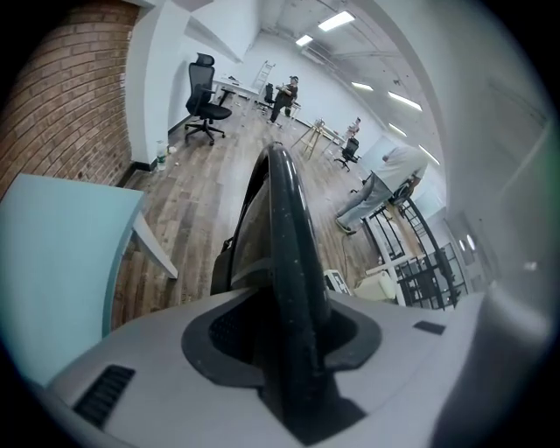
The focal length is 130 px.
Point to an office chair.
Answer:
(206, 97)

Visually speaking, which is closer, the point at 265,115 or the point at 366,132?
the point at 265,115

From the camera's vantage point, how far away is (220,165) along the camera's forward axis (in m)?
1.495

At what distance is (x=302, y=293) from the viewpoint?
7.0 cm

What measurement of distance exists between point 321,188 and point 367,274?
167.3 centimetres

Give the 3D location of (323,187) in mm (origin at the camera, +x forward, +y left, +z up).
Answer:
(2474, -868, 707)

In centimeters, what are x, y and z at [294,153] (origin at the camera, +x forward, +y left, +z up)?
(280.3, -35.1, 160.3)

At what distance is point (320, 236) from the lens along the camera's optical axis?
1631 millimetres

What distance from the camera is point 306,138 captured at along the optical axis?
3841mm

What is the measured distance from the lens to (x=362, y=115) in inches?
176.92

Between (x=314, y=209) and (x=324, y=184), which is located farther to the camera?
(x=324, y=184)

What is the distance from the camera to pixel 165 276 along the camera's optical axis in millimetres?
693

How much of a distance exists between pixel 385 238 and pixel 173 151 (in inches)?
150.34

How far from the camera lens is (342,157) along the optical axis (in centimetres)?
464.9

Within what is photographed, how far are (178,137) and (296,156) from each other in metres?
2.260

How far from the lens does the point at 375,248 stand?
222.5 centimetres

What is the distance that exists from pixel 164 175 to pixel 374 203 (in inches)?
97.80
